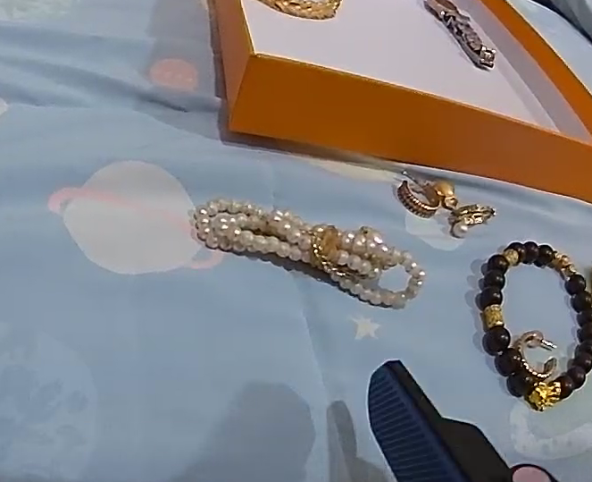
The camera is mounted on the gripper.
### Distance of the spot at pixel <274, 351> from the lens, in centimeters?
14.4 cm.

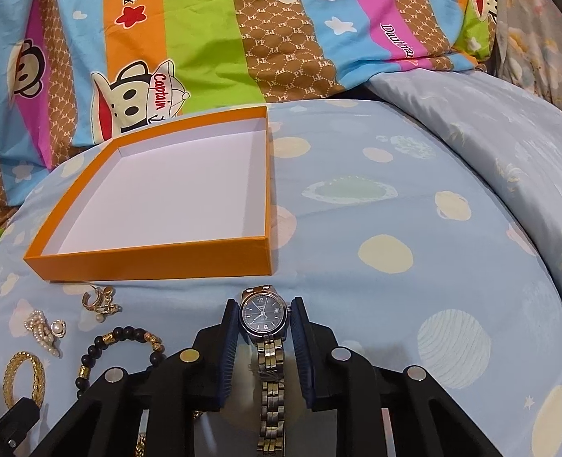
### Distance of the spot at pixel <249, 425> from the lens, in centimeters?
8.6 cm.

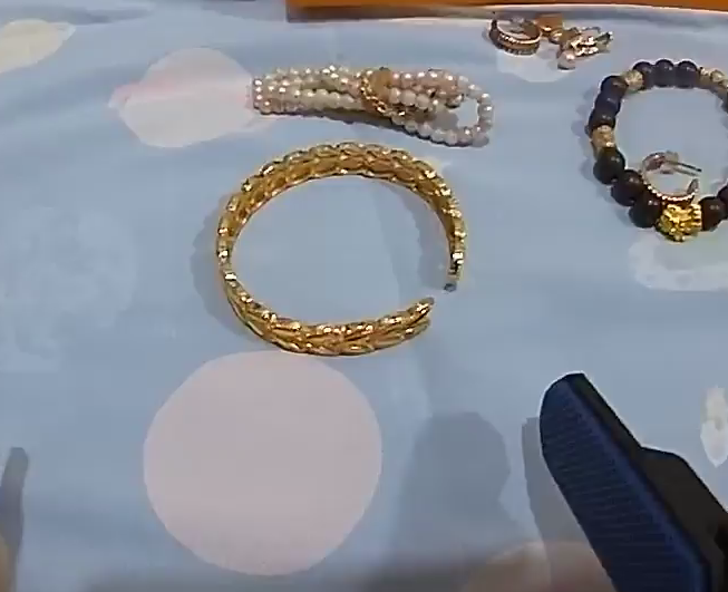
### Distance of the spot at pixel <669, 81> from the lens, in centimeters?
19.5 cm.

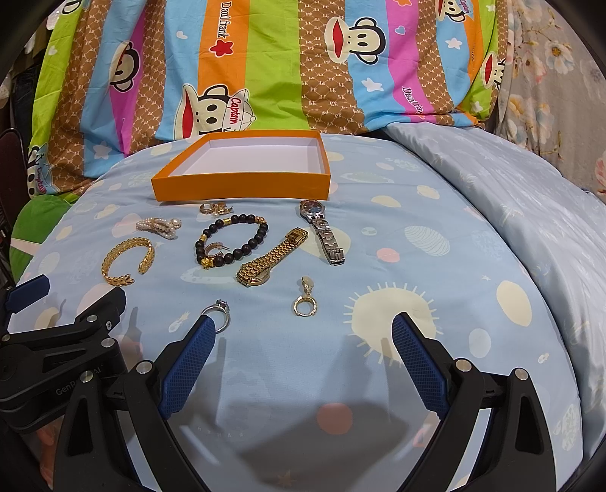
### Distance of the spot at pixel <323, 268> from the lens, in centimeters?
17.9 cm.

